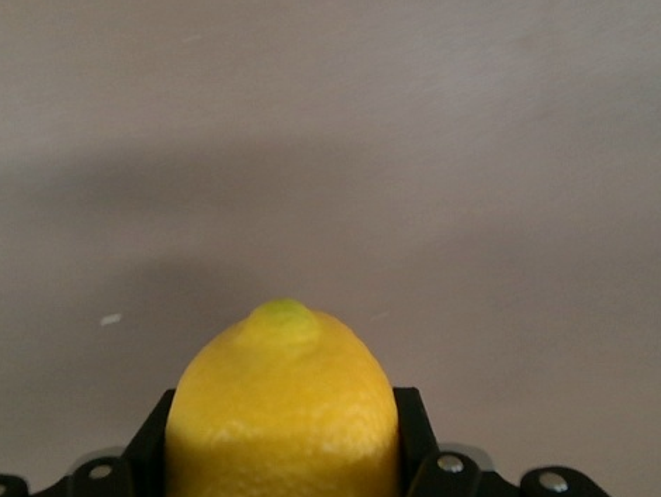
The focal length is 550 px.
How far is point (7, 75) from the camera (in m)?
0.24
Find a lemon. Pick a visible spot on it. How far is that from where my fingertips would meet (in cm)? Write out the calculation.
Where the fingertips would meet: pixel (291, 411), depth ≈ 16.4 cm
Lemon: pixel (281, 439), depth ≈ 11.6 cm
Ahead = object depth - fingertip depth = 11.6 - 16.4 = -4.8 cm
Right of the fingertips ≈ 0.1 cm
Down from the fingertips ≈ -1.1 cm
Total distance = √(ahead² + right² + down²) = √((-4.8)² + 0.1² + (-1.1)²) = 4.9 cm
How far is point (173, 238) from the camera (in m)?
0.26
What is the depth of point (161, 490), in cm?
12.7
